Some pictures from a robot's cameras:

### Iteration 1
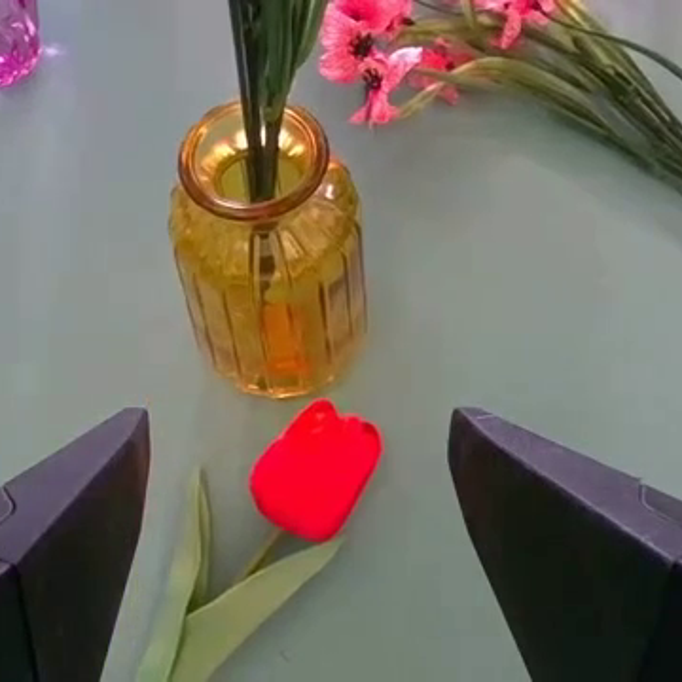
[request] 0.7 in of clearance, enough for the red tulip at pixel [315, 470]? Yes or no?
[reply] No

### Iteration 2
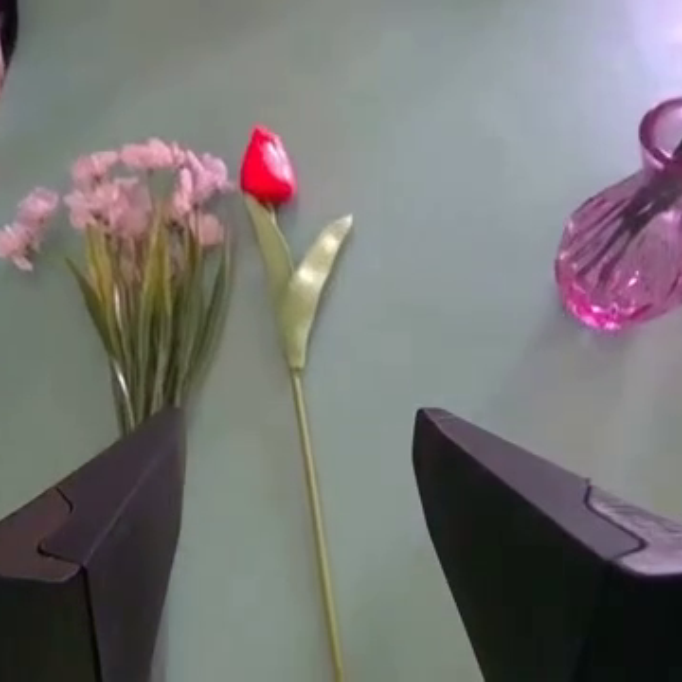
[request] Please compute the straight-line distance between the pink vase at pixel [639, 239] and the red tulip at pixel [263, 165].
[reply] 7.9 in
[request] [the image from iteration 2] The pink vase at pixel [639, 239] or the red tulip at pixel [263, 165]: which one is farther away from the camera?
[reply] The red tulip
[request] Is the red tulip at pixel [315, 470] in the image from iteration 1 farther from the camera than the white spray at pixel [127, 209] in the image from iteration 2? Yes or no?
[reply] No
